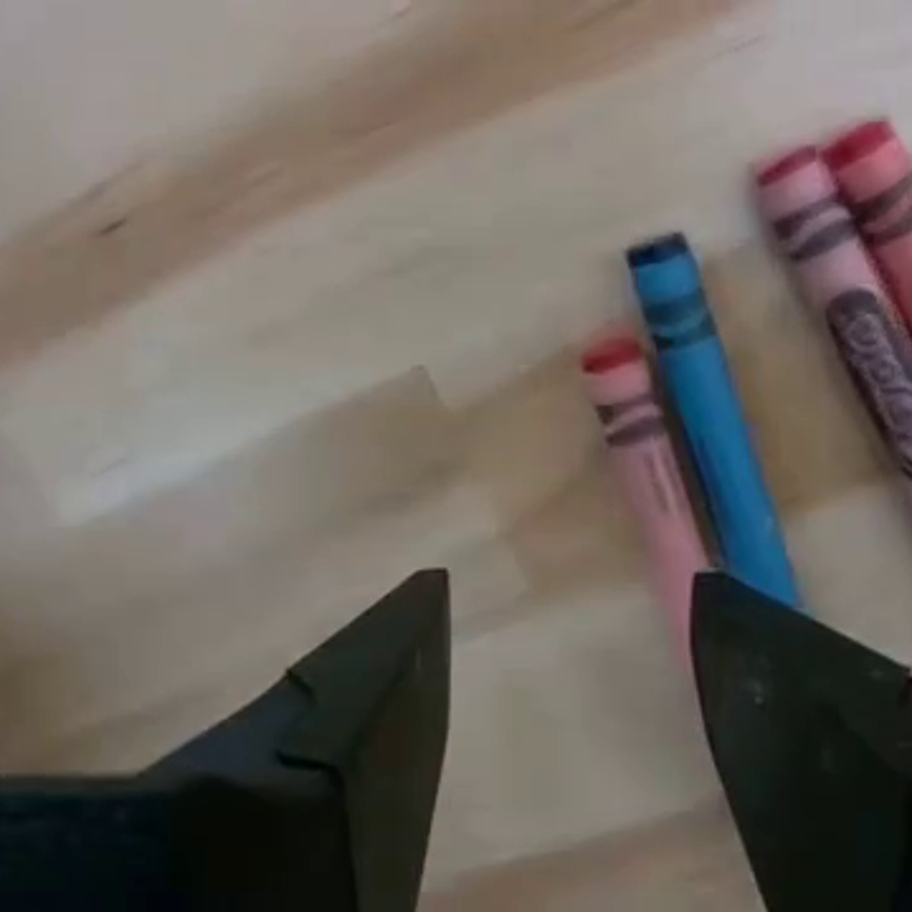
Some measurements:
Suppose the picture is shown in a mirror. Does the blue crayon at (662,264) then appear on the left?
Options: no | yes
yes
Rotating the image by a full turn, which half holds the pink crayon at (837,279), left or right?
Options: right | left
right
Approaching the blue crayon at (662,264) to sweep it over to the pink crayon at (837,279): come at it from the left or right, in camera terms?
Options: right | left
left
